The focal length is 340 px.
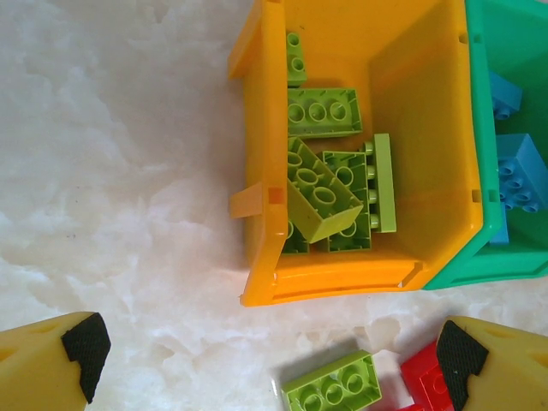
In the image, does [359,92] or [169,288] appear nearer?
[169,288]

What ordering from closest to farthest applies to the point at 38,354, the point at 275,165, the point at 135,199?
1. the point at 38,354
2. the point at 275,165
3. the point at 135,199

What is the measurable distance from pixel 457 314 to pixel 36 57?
1.109 feet

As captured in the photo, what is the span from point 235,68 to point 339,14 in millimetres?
71

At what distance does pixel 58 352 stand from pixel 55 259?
0.415 ft

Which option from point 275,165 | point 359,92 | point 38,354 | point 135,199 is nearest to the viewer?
point 38,354

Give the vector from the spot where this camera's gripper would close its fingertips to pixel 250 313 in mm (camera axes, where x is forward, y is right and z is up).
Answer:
(119, -12, -32)

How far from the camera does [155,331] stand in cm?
19.4

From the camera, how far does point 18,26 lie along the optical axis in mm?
184

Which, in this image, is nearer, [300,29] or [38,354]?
[38,354]

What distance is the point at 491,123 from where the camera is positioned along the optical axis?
184 millimetres

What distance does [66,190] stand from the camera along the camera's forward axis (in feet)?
0.61

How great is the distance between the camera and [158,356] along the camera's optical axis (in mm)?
194

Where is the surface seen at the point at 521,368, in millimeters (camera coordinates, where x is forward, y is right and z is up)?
(64, 49, -31)

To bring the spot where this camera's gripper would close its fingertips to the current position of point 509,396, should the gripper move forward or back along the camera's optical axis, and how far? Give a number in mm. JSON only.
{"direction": "back", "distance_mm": 26}

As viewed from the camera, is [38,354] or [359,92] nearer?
[38,354]

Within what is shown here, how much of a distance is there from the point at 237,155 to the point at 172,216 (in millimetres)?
56

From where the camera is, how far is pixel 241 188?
218 mm

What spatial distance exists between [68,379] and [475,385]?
9.6 cm

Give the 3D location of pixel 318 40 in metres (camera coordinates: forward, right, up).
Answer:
(0.226, 0.034, 0.113)

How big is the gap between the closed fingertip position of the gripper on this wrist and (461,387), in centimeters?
5.0

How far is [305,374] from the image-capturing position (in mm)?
222

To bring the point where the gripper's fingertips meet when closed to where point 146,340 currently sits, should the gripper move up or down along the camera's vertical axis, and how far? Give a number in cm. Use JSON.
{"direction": "down", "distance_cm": 4.1}

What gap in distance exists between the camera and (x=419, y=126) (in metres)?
0.21

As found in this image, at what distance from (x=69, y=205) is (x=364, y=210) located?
0.574 ft

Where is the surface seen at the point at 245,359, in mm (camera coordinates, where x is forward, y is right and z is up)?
(210, -14, -94)

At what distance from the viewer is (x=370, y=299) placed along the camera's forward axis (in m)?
0.24
